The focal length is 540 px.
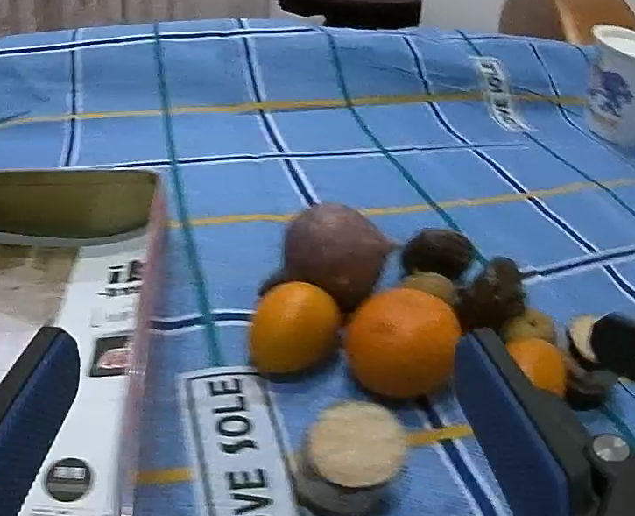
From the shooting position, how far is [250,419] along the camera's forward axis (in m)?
0.201

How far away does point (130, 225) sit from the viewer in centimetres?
27.5

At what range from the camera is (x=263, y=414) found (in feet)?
0.665

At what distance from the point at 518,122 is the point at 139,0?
4.972 ft

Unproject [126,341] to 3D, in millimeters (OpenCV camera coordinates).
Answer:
(-82, 38, 222)

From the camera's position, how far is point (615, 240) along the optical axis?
0.314 metres

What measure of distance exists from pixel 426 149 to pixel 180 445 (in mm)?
299

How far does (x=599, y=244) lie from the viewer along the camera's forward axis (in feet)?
1.015

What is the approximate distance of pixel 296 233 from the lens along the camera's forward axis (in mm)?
236

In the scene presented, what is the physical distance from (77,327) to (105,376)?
0.034 metres

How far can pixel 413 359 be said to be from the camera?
20.0 centimetres

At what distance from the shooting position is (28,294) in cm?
23.9

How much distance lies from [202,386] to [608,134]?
0.452 metres

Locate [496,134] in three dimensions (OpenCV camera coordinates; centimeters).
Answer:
(15.8, -10.4, 44.6)

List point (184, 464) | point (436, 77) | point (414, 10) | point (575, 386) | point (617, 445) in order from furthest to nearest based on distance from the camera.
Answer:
point (414, 10) > point (436, 77) > point (575, 386) > point (184, 464) > point (617, 445)

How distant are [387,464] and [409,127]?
328 mm

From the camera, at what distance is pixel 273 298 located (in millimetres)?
219

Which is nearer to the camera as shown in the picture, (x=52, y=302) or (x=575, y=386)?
(x=575, y=386)

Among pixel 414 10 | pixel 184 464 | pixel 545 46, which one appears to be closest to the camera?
pixel 184 464

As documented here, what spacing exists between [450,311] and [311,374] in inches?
2.47

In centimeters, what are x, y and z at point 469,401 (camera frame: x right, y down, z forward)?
(3.3, 3.1, 11.0)

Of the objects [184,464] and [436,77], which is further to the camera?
[436,77]

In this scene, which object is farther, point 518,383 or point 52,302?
point 52,302
